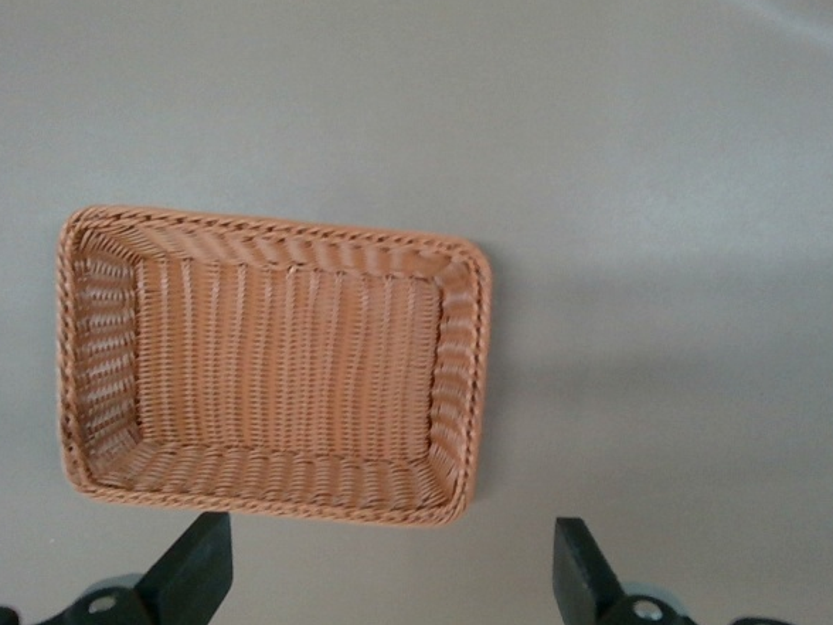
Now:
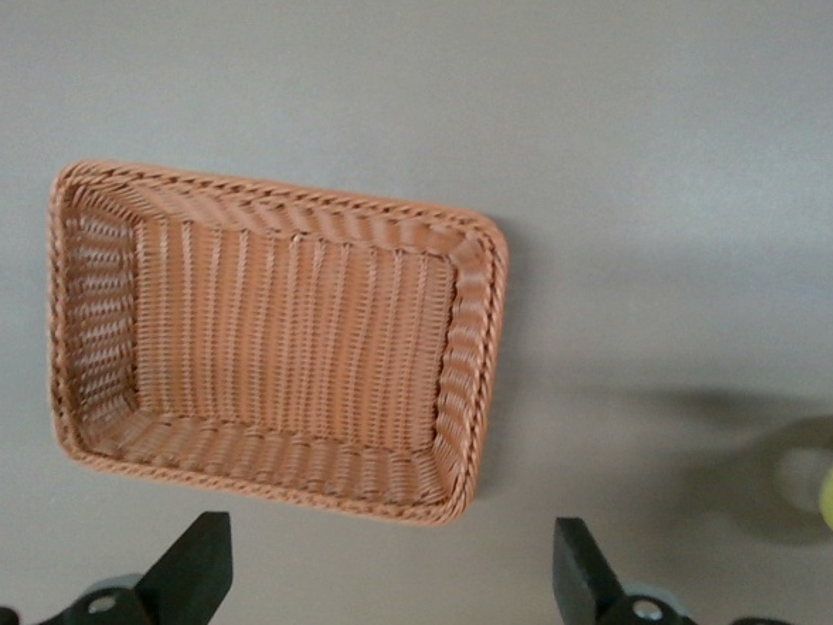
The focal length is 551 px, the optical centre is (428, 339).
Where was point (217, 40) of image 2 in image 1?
[211, 92]
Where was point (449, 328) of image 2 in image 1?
[438, 344]
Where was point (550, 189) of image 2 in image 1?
[520, 215]
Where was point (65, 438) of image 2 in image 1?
[75, 472]
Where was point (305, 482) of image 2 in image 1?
[313, 497]
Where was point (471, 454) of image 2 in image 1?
[468, 456]
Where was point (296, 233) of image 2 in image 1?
[292, 264]
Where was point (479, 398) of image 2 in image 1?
[473, 405]
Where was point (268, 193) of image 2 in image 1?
[270, 229]
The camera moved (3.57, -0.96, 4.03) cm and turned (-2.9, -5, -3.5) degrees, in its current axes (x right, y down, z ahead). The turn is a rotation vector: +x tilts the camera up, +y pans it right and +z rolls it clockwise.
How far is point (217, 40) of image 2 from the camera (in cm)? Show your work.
Same point in image 1: (211, 92)
Lens distortion: small
Corrected for the turn = (211, 92) rotated by (2.9, 5, 3.5) degrees = (276, 54)
Parallax in x = 276 - 217 = 59 px
Pixels from centre = 276 - 428 = -152 px
Depth = (focal length × move right - pixels from centre × move ahead) / parallax = (551 × 3.57 - (-152) × 4.03) / 59 = (1967.07 - (-612.56)) / 59 = 2579.63 / 59 = 43.7 cm
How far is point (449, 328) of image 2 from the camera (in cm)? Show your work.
Same point in image 1: (438, 344)
Lens distortion: small
Corrected for the turn = (438, 344) rotated by (2.9, 5, 3.5) degrees = (487, 318)
Parallax in x = 487 - 449 = 38 px
Pixels from centre = 487 - 428 = 59 px
Depth = (focal length × move right - pixels from centre × move ahead) / parallax = (551 × 3.57 - 59 × 4.03) / 38 = (1967.07 - 237.77) / 38 = 1729.3 / 38 = 45.5 cm
